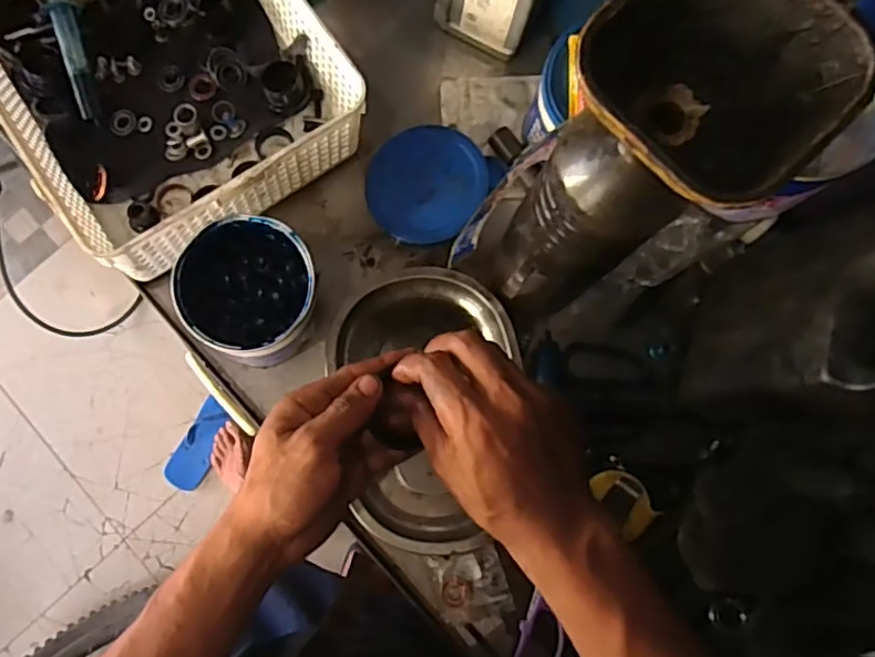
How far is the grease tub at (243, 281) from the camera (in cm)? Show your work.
Edge pixels: (247, 215), (247, 364)
Real size: about 11.8 cm
Apparent size = 364 - 215 = 149 px
Focal length: about 640 px
Depth = focal length * real size / apparent size = 640 * 11.8 / 149 = 50.7 cm
